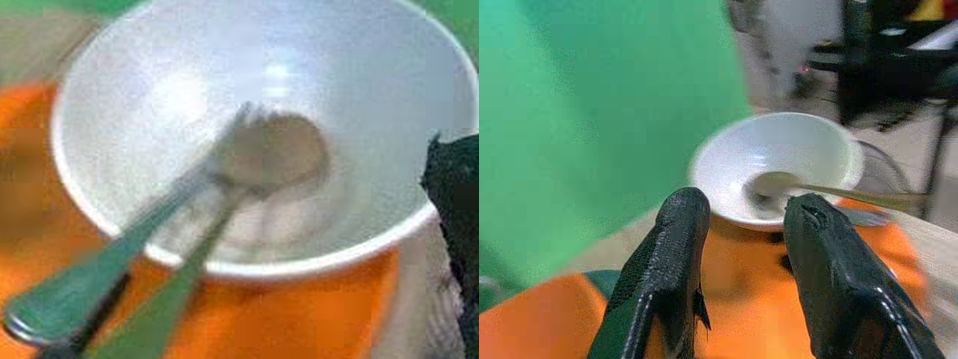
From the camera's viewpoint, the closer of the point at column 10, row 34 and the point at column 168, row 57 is the point at column 168, row 57.
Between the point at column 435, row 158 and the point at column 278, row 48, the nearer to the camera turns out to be the point at column 435, row 158.
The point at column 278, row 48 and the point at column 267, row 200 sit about 67 millimeters from each other.
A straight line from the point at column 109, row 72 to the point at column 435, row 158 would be 191 millimeters long.
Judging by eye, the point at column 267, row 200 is 274 millimeters from the camera.
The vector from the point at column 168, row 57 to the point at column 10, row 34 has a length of 154 millimeters.
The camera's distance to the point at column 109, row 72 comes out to 276 millimeters.
